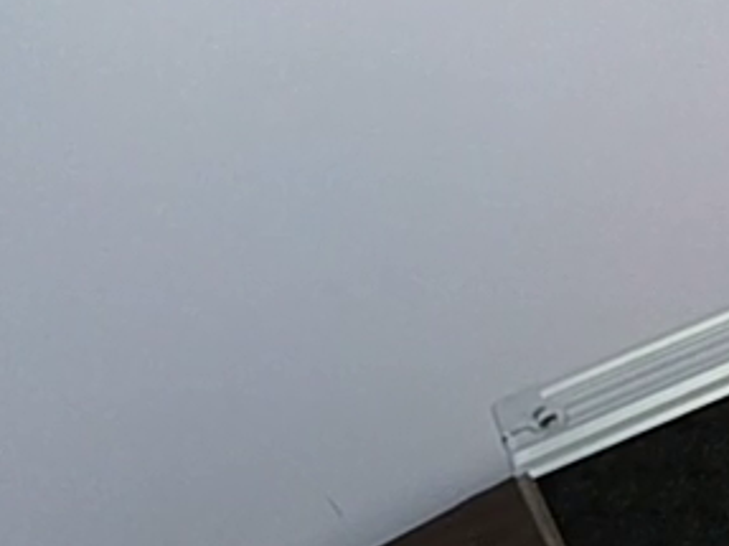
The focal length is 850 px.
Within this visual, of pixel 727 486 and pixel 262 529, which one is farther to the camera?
pixel 262 529

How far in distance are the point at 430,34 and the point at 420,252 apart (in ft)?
0.447

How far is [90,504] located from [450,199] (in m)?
0.312

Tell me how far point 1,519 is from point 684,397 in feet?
1.580

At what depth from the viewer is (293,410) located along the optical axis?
558mm

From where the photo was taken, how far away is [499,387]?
1.916 ft

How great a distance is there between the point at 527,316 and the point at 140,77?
29.3 centimetres

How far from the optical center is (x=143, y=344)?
523 mm

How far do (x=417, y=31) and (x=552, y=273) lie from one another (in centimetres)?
18.5

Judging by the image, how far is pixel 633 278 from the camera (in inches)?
22.62

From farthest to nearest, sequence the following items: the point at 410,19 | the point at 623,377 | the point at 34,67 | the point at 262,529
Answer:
the point at 262,529
the point at 410,19
the point at 34,67
the point at 623,377

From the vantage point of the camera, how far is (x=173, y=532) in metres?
0.569

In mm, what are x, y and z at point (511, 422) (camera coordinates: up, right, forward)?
(-43, 42, 241)

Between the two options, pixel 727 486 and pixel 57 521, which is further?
pixel 57 521

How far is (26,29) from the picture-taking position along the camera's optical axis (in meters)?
0.448

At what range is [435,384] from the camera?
0.573 meters

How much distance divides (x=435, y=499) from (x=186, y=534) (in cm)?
18.2

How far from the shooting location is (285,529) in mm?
586

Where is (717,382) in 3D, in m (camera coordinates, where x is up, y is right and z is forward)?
(-0.030, 0.099, 0.224)

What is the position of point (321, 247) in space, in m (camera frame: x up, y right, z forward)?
(0.016, -0.026, 0.527)

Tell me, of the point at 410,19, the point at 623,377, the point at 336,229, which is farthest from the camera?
the point at 336,229

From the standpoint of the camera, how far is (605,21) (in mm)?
509

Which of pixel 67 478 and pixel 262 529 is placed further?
pixel 262 529
